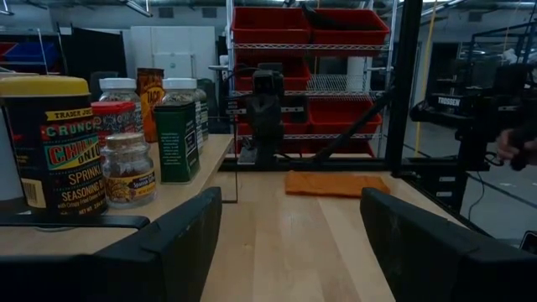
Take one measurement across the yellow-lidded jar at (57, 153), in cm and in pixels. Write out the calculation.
True span ≈ 10.1 cm
Edge pixels: (39, 75), (72, 215)
Apparent span = sqrt((72 - 39)^2 + (215 - 75)^2) = 144 px
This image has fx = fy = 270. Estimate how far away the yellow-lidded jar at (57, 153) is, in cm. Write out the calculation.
Depth = focal length * true span / apparent span = 270 * 10.1 / 144 = 18.9 cm
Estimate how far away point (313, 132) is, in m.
2.256
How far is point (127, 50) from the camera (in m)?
4.413
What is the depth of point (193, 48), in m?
4.445
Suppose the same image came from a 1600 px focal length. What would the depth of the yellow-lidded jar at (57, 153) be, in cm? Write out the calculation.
Depth = focal length * true span / apparent span = 1600 * 10.1 / 144 = 112.2 cm
